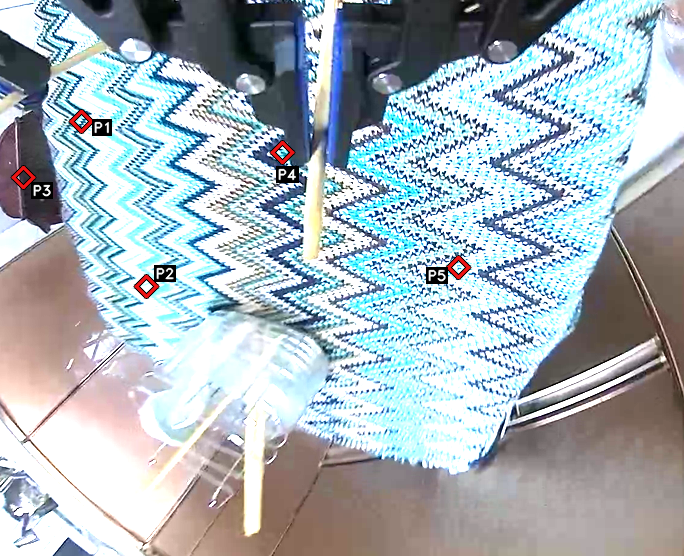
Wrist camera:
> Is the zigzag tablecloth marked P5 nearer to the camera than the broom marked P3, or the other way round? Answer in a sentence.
Measured from the camera, the closer of the broom marked P3 and the zigzag tablecloth marked P5 is the zigzag tablecloth.
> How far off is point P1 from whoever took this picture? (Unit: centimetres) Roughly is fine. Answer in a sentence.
The image puts point P1 at a depth of 31 centimetres.
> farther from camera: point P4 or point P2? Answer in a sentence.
In this photo, of point P4 and point P2, the more distant one is point P2.
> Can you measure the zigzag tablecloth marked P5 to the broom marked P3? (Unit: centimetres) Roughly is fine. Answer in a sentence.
Between the zigzag tablecloth marked P5 and the broom marked P3, the distance is 92 centimetres.
